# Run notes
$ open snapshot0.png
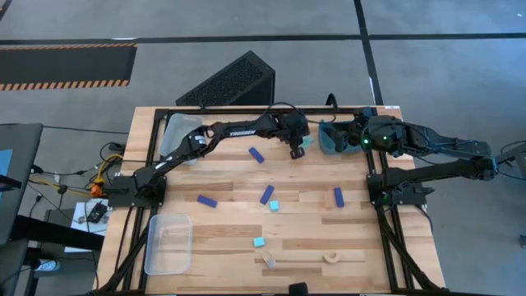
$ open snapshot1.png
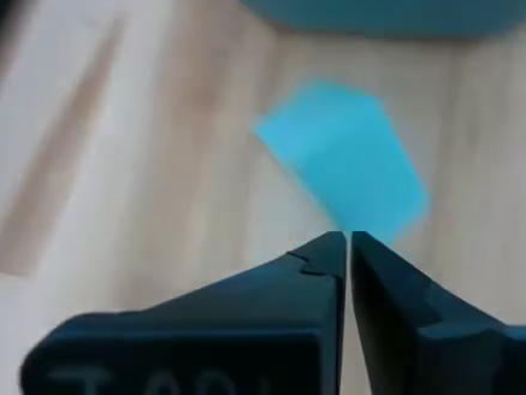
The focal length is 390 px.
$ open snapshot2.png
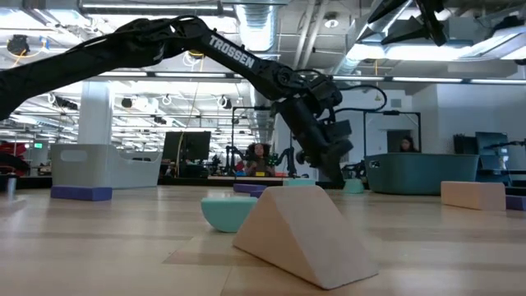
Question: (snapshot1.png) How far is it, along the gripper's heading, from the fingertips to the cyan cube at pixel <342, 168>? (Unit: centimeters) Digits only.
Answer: 2.2

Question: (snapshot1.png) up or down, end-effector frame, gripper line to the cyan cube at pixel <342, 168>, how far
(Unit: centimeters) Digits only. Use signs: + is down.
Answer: -1.7

